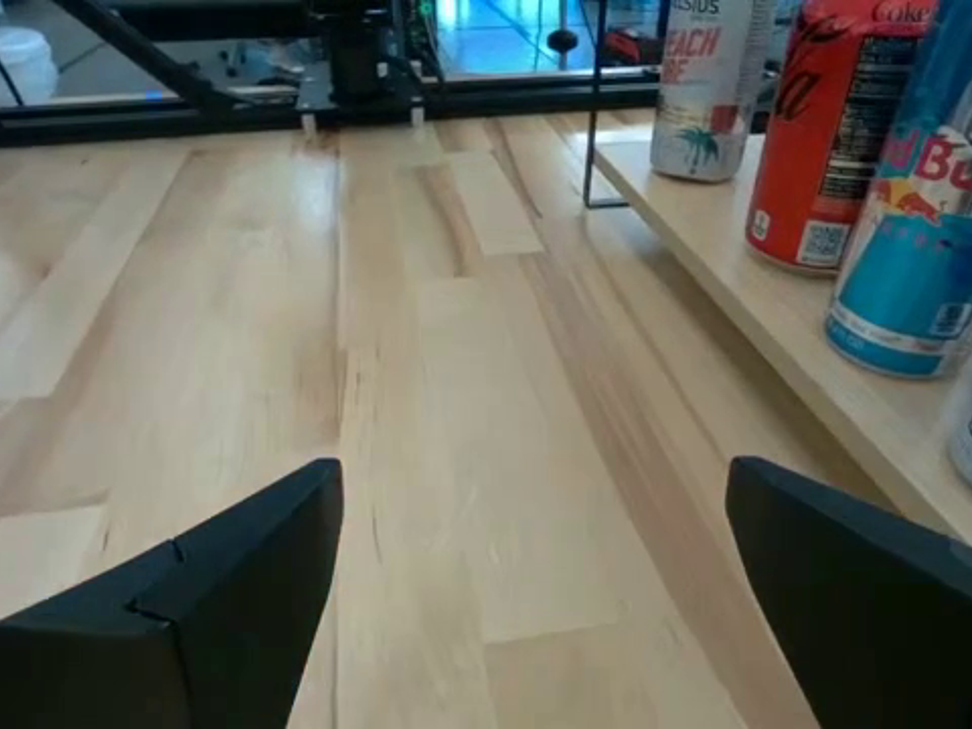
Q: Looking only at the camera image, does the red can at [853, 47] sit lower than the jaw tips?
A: No
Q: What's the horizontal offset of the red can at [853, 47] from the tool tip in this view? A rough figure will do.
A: Right: 13 centimeters
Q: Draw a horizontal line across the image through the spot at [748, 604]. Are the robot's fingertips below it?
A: No
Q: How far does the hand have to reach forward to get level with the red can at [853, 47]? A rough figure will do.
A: 18 centimeters
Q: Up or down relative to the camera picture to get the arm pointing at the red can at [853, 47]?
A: Up
